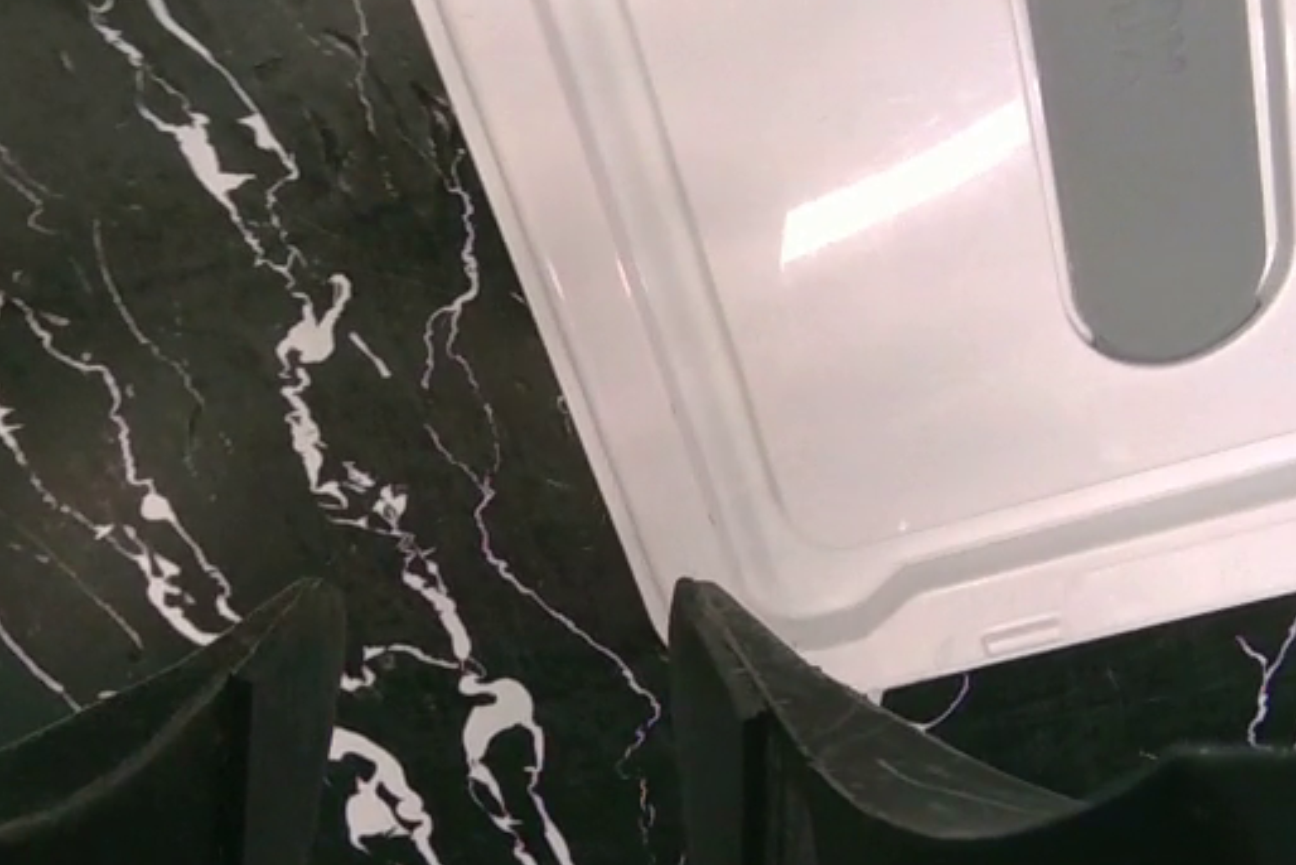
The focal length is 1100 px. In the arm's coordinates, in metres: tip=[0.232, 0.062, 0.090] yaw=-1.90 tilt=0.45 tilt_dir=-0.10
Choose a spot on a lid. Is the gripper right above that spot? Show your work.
Lid: pixel (1055, 185)
Spot straight below the gripper: (557, 391)
Offset right in the image ~ 0.086 m
Offset up in the image ~ 0.045 m
Image right, in the arm's axes = (cos(yaw), sin(yaw)) = (cos(-1.90), sin(-1.90)) = (-0.323, -0.946)
Image up, in the arm's axes = (-sin(yaw), cos(yaw)) = (0.946, -0.323)
Move = offset right * image right + offset up * image up = 0.086 * (-0.323, -0.946) + 0.045 * (0.946, -0.323) = (0.015, -0.096) m
New position = tip + move = (0.232, 0.062) + (0.015, -0.096) = (0.247, -0.034) m
Distance to move = sqrt(0.015**2 + (-0.096)**2) = 0.097 m
Lined up (within 0.02 m)? 0.097 >= 0.02, so no
